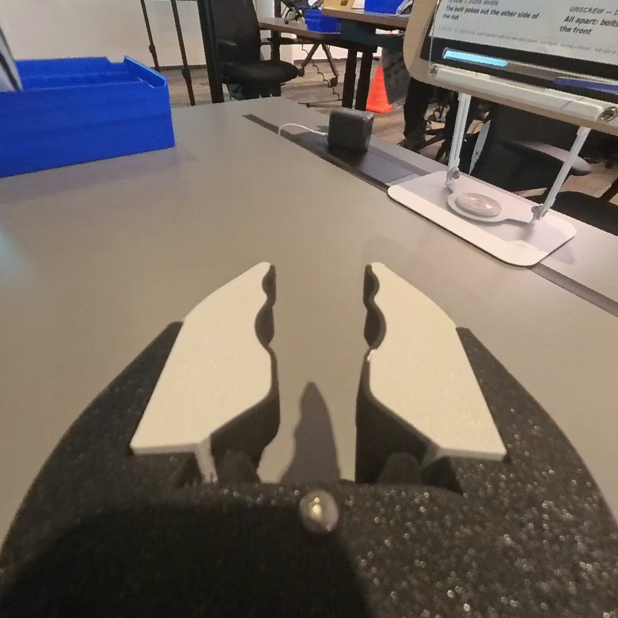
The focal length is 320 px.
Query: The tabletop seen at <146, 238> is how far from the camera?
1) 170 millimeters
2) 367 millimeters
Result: 2) 367 millimeters
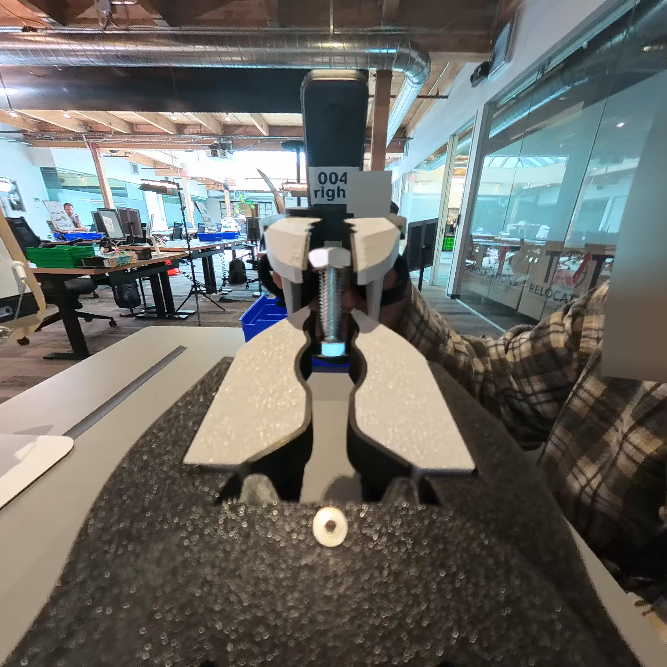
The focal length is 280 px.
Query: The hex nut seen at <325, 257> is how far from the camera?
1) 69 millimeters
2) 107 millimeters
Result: 2) 107 millimeters
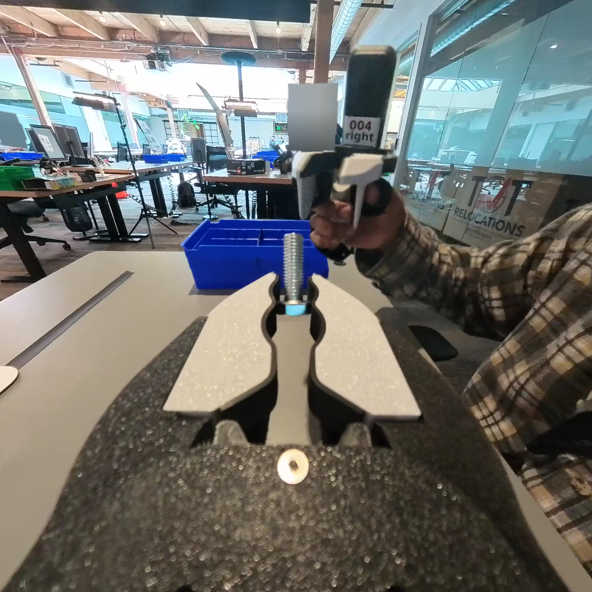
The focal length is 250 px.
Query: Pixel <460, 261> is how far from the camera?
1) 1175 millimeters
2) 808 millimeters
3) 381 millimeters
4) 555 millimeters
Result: 3) 381 millimeters
